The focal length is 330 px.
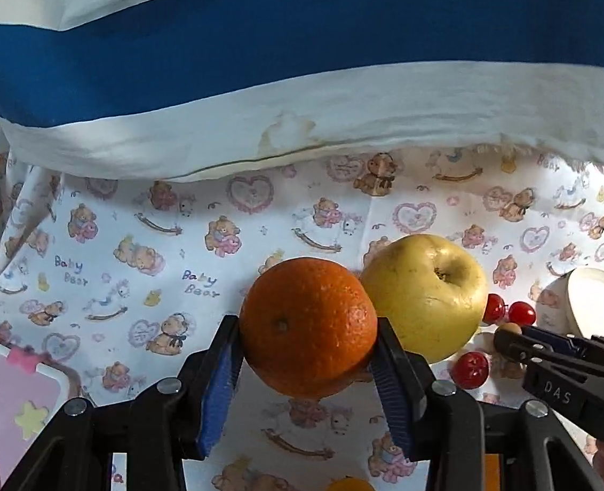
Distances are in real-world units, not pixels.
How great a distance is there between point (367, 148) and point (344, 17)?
67mm

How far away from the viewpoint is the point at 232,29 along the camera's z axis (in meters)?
0.133

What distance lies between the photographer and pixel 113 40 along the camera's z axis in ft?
0.414

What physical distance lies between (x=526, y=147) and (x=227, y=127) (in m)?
0.153

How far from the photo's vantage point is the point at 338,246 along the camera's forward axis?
10.49 inches

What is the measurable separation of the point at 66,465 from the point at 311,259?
95 millimetres

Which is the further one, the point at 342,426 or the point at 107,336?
the point at 107,336

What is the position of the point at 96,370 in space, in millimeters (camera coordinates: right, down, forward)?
(-145, 89, 186)

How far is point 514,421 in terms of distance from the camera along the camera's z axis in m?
0.061

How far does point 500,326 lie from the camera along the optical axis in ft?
0.711

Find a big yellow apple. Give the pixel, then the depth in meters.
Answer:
[427, 294], 0.174 meters

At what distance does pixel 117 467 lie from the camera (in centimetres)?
13.4

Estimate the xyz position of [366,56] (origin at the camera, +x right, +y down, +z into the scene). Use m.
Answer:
(0.031, -0.089, 0.136)

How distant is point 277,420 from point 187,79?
7.64 inches

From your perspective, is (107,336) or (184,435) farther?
(107,336)

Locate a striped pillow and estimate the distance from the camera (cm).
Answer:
(304, 42), 13.5 cm

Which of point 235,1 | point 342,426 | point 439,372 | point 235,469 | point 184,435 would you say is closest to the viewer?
point 184,435

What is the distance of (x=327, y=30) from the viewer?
13.1 centimetres

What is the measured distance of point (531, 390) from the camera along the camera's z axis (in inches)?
5.27

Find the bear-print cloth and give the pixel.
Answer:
(117, 256)
